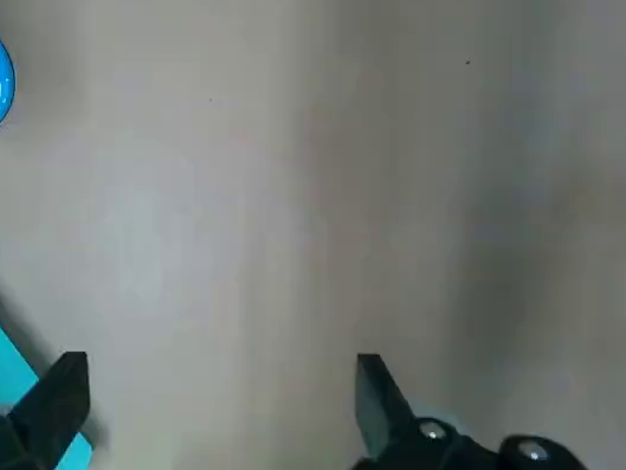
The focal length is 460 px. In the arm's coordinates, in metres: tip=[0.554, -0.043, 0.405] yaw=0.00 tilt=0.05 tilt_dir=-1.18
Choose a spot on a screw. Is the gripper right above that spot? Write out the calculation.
Screw: pixel (529, 448)
Where the gripper would land: (241, 194)
Gap right in the picture ≈ 0.063 m
Gap up in the picture ≈ 0.015 m (measured in the arm's xy plane; from this camera angle, the point appears below the landing spot)
Picture right, in the arm's axes = (cos(yaw), sin(yaw)) = (cos(0.00), sin(0.00)) = (1.000, 0.000)
Picture up, in the arm's axes = (-sin(yaw), cos(yaw)) = (0.000, 1.000)
Move = gap right × picture right + gap up × picture up = 0.063 × (1.000, 0.000) + 0.015 × (0.000, 1.000) = (0.063, 0.015) m
Target = tip + move = (0.554, -0.043) + (0.063, 0.015) = (0.617, -0.028) m
Length of the move = √(0.063² + 0.015²) = 0.065 m
Lined up (within 0.02 m)? 0.065 ≥ 0.02, so no
